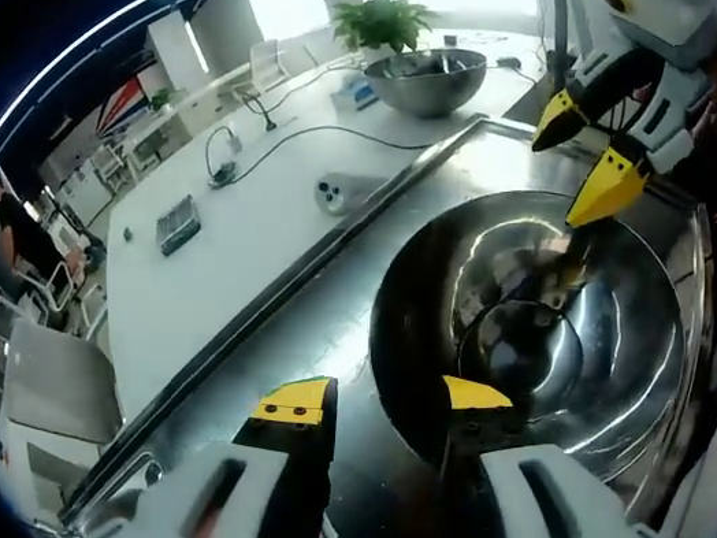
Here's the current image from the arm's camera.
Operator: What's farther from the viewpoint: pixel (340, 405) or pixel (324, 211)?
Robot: Pixel (324, 211) is farther.
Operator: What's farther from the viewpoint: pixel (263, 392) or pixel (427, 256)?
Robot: Pixel (263, 392) is farther.
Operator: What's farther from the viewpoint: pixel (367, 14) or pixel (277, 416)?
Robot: Pixel (367, 14) is farther.
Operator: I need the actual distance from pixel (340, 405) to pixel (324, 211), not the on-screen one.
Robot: ~30.0cm
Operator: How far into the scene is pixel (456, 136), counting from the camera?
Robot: 40.0cm.
